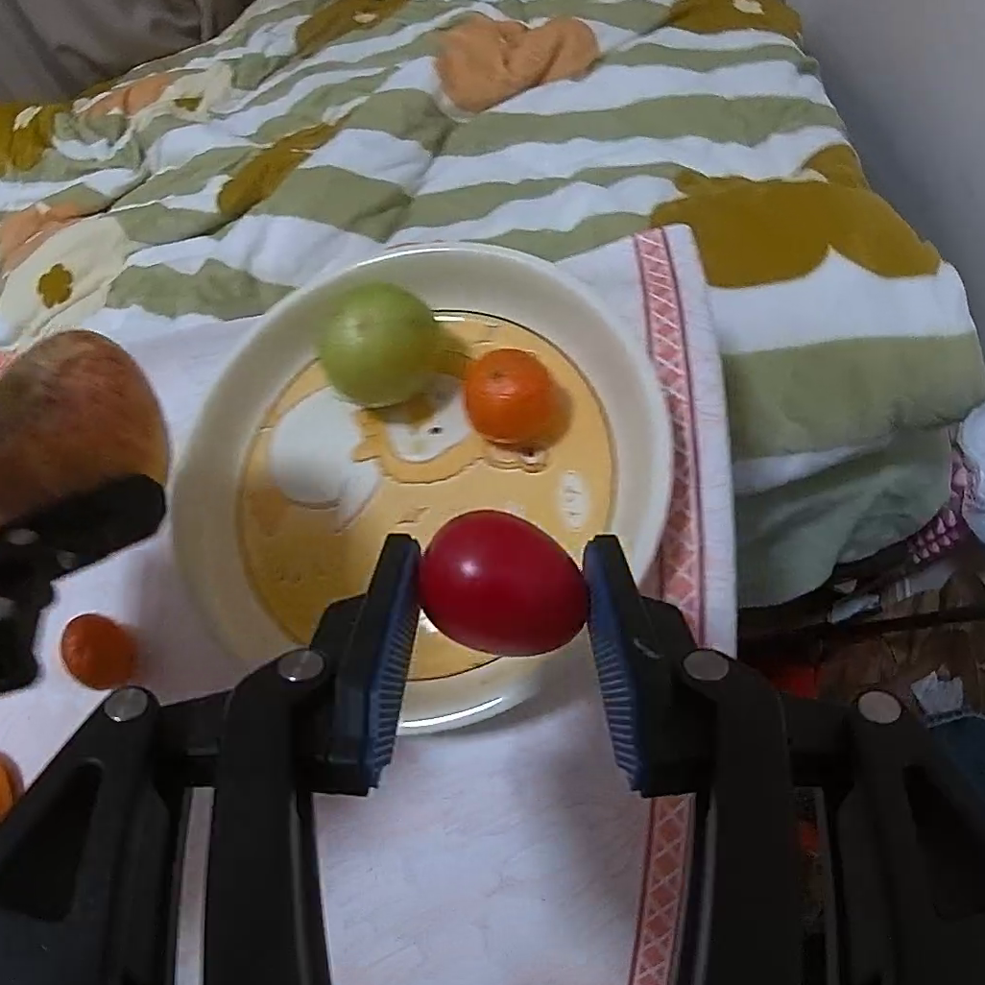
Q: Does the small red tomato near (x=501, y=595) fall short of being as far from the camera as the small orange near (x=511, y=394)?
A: yes
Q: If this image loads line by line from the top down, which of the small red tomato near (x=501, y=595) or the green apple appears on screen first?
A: the green apple
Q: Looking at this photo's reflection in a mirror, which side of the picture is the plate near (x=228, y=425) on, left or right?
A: right
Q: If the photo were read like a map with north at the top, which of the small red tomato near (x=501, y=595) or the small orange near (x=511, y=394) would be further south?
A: the small red tomato
